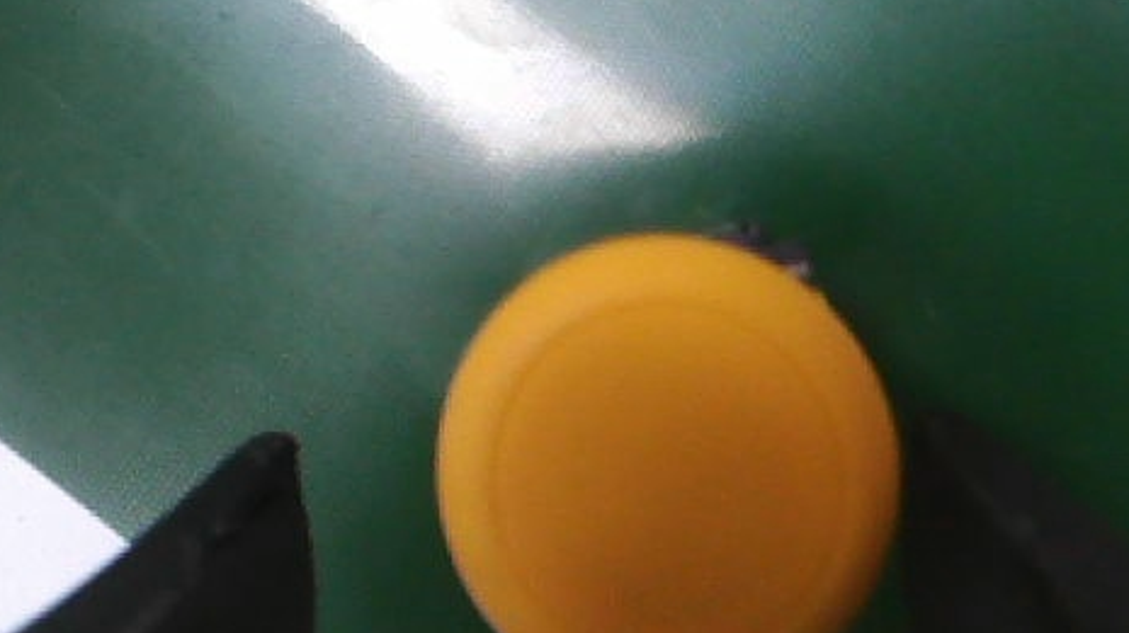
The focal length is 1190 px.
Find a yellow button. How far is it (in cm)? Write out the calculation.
Location: (671, 459)
Endpoints: (438, 474), (897, 474)
Span in the image = 897 - 438 = 459 px
Physical span ≈ 4.2 cm
Depth = focal length · physical span / span in the image = 1190 · 4.2 / 459 = 10.9 cm
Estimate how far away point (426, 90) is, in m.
0.171
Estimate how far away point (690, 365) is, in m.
0.107
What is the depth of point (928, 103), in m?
0.166
